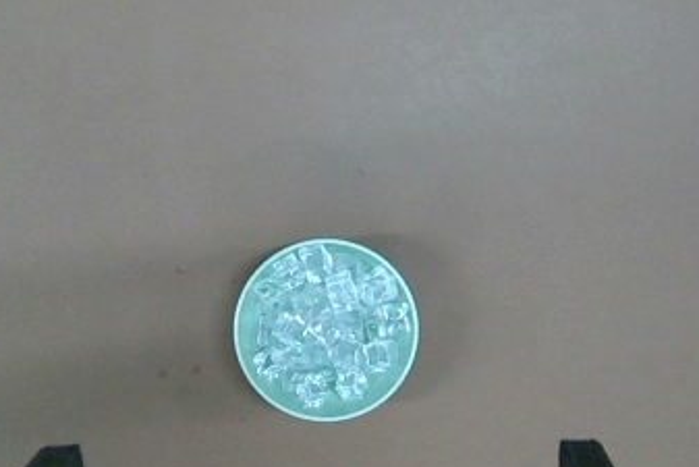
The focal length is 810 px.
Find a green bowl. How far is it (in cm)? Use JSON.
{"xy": [322, 337], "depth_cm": 59.9}
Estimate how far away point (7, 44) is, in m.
0.624
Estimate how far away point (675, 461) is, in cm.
64.7
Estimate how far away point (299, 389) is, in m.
0.597
